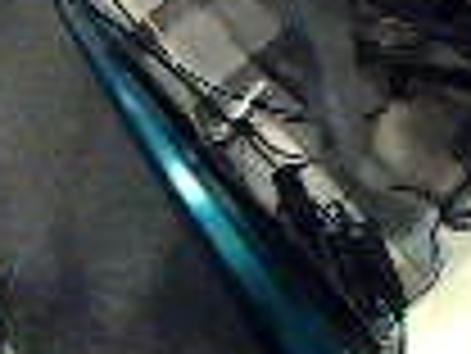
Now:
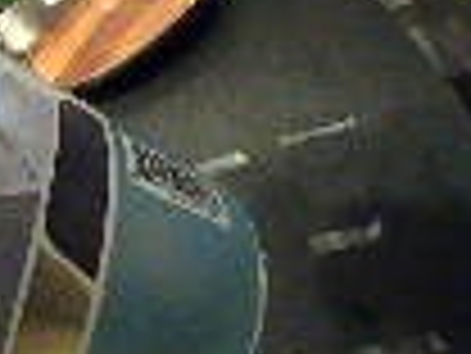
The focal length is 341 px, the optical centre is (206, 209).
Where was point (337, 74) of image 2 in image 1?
out of view
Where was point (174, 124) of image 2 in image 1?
out of view
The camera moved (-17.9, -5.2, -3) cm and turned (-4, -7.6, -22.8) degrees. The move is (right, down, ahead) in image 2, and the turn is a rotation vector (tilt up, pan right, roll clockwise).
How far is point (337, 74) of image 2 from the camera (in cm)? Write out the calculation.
Match in image 1: out of view, so can't triangulate
Depth ≈ 24.3 cm
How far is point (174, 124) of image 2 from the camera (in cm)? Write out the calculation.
Match in image 1: out of view, so can't triangulate
Depth ≈ 28.5 cm
